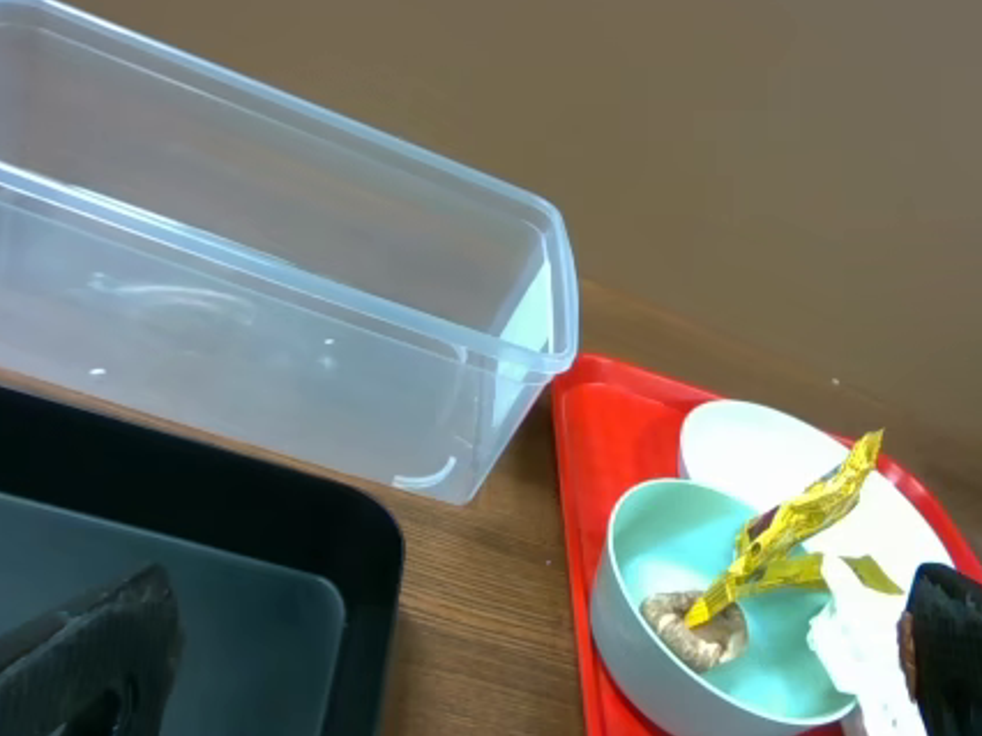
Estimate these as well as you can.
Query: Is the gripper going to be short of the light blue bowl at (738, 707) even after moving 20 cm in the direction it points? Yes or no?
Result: no
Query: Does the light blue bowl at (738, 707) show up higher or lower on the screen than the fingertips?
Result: lower
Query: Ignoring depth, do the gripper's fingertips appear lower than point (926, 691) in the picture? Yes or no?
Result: no
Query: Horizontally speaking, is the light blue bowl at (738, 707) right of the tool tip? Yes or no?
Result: yes
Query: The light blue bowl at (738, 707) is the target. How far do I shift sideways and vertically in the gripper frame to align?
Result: 6.7 cm to the right and 15.7 cm down
